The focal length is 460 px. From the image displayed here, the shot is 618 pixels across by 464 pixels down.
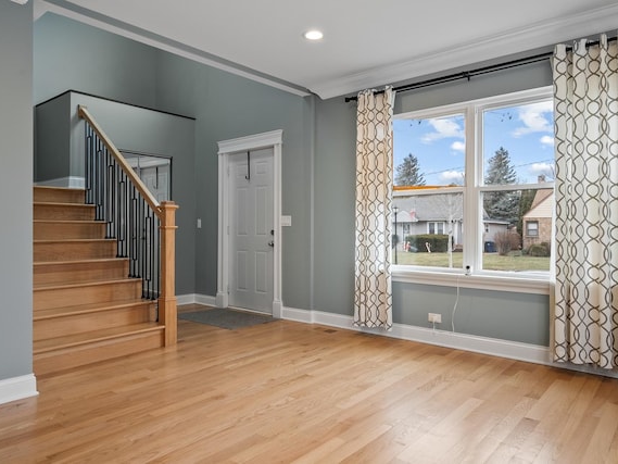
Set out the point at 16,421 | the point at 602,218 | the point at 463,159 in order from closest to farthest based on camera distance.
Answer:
the point at 16,421 < the point at 602,218 < the point at 463,159

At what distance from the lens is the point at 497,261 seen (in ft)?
12.6

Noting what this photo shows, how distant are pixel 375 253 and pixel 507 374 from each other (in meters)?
1.55

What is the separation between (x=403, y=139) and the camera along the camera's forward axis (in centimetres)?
442

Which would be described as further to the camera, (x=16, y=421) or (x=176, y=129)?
(x=176, y=129)

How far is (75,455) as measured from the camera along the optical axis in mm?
2083

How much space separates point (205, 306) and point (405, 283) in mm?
2879

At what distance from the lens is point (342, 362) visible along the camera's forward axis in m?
3.59

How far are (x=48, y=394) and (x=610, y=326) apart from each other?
369 cm

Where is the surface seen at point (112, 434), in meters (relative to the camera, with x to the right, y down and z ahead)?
(-0.99, 1.02, 2.31)

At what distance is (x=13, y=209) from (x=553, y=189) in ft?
12.3

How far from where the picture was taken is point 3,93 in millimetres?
2710

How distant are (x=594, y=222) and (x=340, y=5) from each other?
2287 mm

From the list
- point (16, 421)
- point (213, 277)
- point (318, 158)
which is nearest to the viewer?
point (16, 421)

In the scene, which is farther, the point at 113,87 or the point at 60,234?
the point at 113,87

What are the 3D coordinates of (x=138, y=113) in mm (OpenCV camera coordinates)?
(-2142, -1487, 5745)

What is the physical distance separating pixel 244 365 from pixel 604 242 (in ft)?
8.85

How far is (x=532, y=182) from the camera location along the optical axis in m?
3.66

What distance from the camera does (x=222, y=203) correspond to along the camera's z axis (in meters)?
6.00

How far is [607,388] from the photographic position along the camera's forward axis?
3.01 m

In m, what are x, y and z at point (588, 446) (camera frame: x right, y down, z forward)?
(1.36, 1.04, 2.24)

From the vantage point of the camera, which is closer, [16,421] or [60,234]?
[16,421]

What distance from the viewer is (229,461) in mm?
2053
